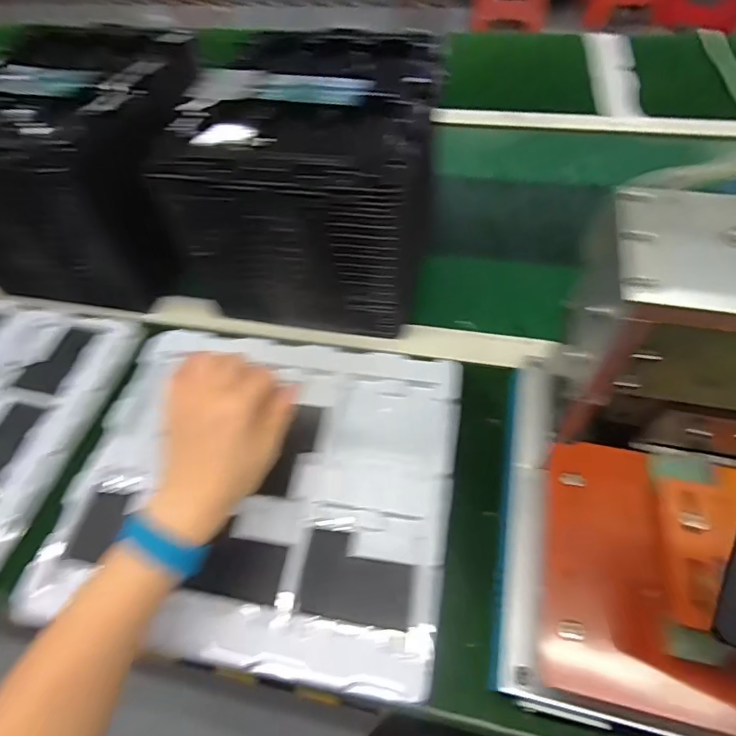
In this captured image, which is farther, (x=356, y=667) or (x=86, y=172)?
(x=86, y=172)

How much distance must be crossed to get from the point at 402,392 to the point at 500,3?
264.9cm

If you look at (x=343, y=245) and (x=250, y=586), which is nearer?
(x=250, y=586)

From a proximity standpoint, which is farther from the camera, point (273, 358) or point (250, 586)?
point (273, 358)

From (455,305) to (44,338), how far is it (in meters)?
0.460

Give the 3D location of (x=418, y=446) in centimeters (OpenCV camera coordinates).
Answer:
(4.5, 7.0, 41.7)

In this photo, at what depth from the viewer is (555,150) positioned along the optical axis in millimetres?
697

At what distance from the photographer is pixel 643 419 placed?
28.3 centimetres

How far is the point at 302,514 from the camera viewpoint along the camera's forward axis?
0.387 m

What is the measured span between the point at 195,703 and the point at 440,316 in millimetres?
895

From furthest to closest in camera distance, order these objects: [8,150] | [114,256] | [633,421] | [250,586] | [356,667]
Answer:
[114,256], [8,150], [250,586], [356,667], [633,421]

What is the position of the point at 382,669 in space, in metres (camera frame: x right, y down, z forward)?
(0.010, 0.206, 0.321)

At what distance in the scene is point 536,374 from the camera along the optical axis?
38.0cm

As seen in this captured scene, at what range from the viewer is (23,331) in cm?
51.9

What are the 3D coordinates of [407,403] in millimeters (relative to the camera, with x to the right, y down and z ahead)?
(37, 33, 436)

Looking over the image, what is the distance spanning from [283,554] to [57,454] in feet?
0.809

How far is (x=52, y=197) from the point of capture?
423mm

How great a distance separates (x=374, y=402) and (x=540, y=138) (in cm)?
51.8

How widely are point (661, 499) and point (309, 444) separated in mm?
268

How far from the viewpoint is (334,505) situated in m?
0.394

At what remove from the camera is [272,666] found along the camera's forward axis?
330mm

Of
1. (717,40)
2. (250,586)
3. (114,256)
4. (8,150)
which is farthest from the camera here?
(717,40)

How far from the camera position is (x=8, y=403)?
0.475 meters
